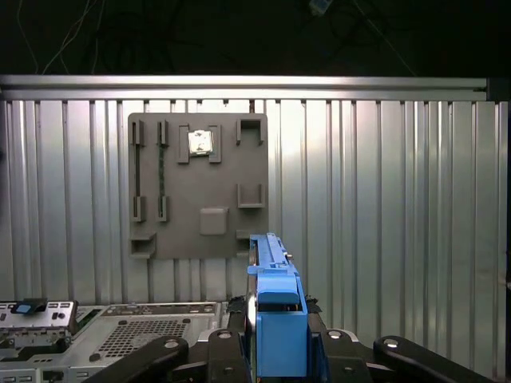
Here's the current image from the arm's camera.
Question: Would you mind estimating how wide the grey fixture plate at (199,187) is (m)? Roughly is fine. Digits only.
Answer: 0.20

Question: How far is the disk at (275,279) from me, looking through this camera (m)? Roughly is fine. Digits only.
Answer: 0.14

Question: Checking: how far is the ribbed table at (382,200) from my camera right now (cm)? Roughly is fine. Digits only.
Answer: 49

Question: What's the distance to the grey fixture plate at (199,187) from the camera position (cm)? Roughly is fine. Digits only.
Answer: 47

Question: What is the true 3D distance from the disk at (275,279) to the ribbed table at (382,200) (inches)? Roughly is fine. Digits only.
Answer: 16

